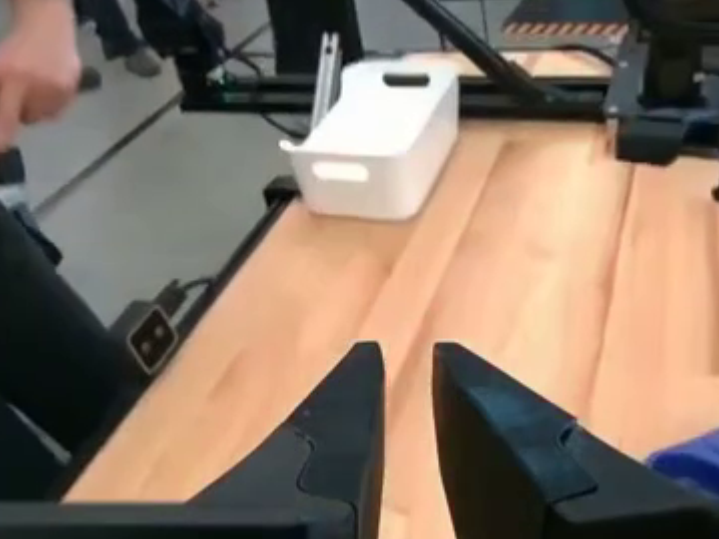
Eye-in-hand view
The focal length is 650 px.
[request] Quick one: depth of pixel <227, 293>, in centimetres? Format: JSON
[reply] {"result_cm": 60.3}
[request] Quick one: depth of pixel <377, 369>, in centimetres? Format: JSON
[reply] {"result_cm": 9.2}
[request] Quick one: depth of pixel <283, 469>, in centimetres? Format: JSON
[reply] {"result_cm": 6.4}
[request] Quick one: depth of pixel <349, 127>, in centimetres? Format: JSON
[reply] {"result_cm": 70.9}
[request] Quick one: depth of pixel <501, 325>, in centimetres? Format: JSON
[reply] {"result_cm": 51.2}
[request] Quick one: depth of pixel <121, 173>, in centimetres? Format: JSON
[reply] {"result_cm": 253.0}
